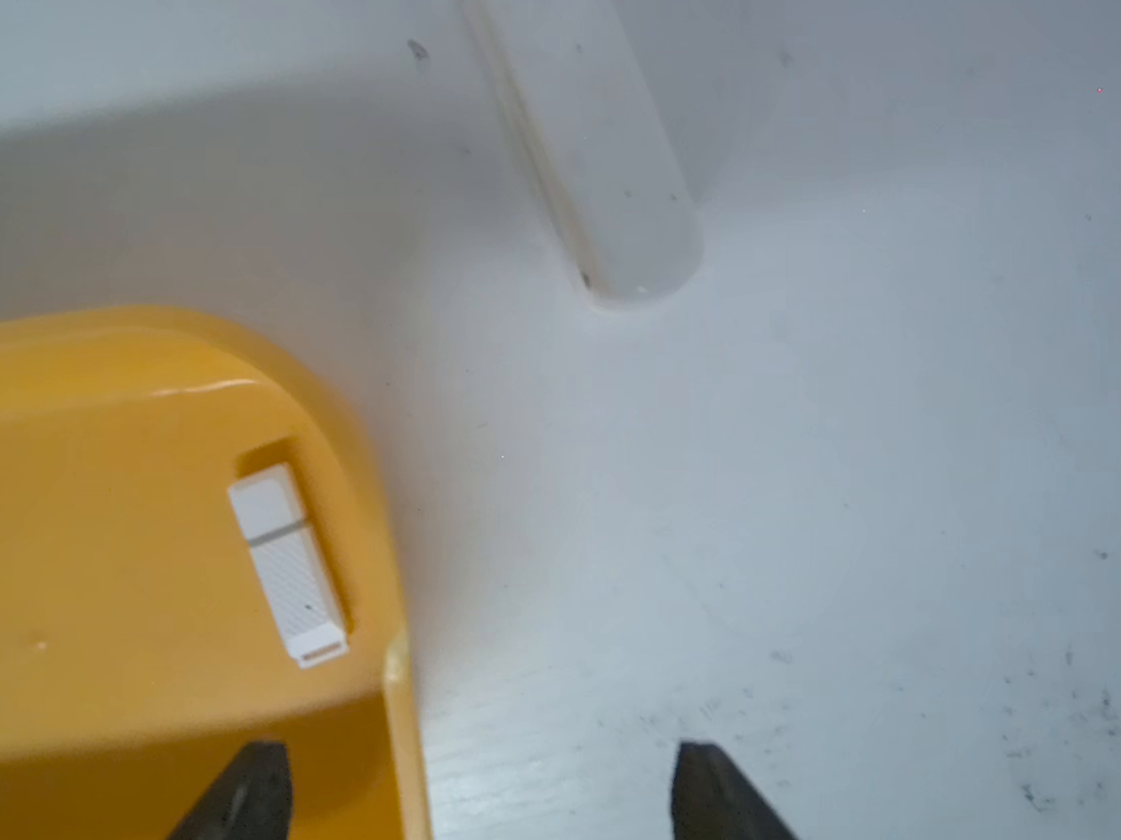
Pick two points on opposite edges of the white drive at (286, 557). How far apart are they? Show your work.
Actual span ≈ 5.7 cm
Endpoints: (256, 473), (325, 661)
Span in the image = sqrt((325 - 256)^2 + (661 - 473)^2) = 200 px
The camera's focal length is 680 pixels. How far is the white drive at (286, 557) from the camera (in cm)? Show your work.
Distance from the camera = focal length * actual span / span in the image = 680 * 5.7 / 200 = 19.4 cm
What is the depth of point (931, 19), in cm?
19.1
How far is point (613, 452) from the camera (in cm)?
20.1
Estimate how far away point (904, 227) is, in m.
0.20
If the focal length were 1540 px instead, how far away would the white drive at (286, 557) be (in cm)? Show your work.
Distance from the camera = focal length * actual span / span in the image = 1540 * 5.7 / 200 = 43.9 cm
